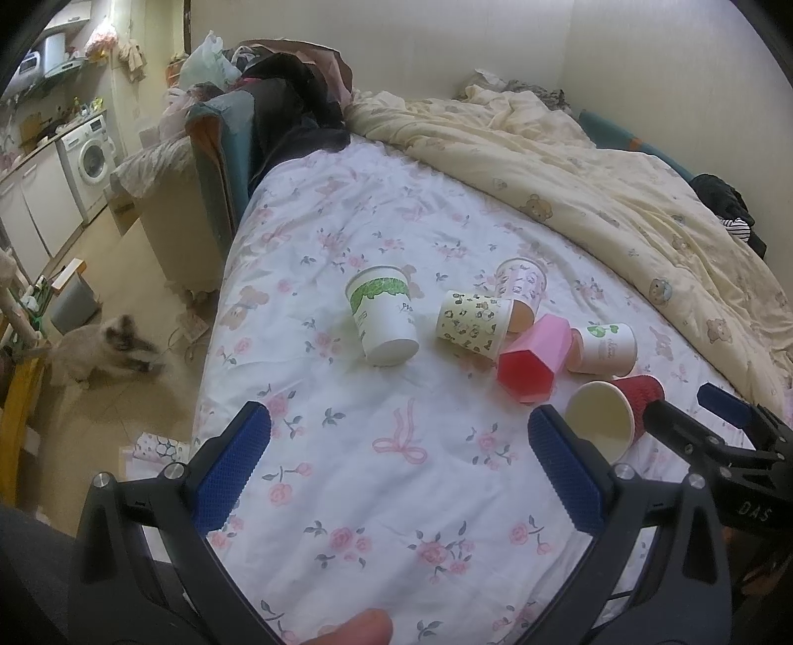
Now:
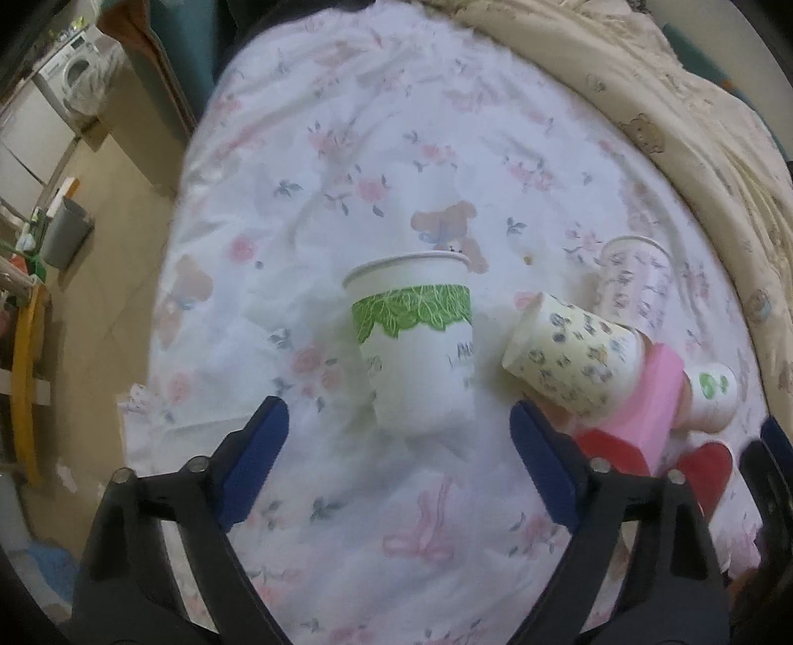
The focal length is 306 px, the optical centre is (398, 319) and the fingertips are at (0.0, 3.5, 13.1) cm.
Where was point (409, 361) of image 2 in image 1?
[380, 309]
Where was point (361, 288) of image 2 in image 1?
[354, 286]
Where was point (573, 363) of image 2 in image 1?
[469, 312]
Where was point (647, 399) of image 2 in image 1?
[534, 333]
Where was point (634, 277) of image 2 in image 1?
[509, 277]
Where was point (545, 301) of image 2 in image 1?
[450, 291]
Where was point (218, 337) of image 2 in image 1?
[270, 323]
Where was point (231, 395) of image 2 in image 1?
[278, 349]
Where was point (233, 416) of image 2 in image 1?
[278, 360]
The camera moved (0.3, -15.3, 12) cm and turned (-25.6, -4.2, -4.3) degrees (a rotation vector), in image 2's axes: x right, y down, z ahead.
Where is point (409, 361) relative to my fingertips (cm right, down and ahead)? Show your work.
Match in image 1: (380, 309)
Lens distortion: small
Without the rotation = (380, 309) rotated by (25.6, 4.2, 4.3) degrees = (409, 159)
Disparity in y = 159 - 361 = -202 px
Pixels from centre = 159 - 319 = -160 px
Depth = (focal length × move down - pixels from centre × move ahead) / disparity = (306 × (-15.3) - (-160) × 12) / (-202) = (-4681.8 - (-1920)) / (-202) = -2761.8 / (-202) = 13.7 cm
Right of the camera = (x - centre x) × depth / focal length = (409 - 398) × 13.7 / 306 = 0.5 cm
Down from the camera = (y - centre y) × depth / focal length = (361 - 319) × 13.7 / 306 = 1.9 cm
Offset = (right, down, depth) - fingertips = (0.5, 1.9, 13.7) - (0.0, 3.5, 13.1) = (0.5, -1.6, 0.6) cm
Between the fingers? maybe
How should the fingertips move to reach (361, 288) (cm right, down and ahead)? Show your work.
Match in image 1: (354, 286)
Lens distortion: small
Without the rotation = (354, 286) rotated by (25.6, 4.2, 4.3) degrees = (380, 128)
Disparity in y = 128 - 288 = -160 px
Pixels from centre = 128 - 319 = -191 px
Depth = (focal length × move down - pixels from centre × move ahead) / disparity = (306 × (-15.3) - (-191) × 12) / (-160) = (-4681.8 - (-2292)) / (-160) = -2389.8 / (-160) = 14.9 cm
Right of the camera = (x - centre x) × depth / focal length = (361 - 398) × 14.9 / 306 = -1.8 cm
Down from the camera = (y - centre y) × depth / focal length = (288 - 319) × 14.9 / 306 = -1.5 cm
Offset = (right, down, depth) - fingertips = (-1.8, -1.5, 14.9) - (0.0, 3.5, 13.1) = (-1.8, -5.0, 1.8) cm
Between the fingers? no
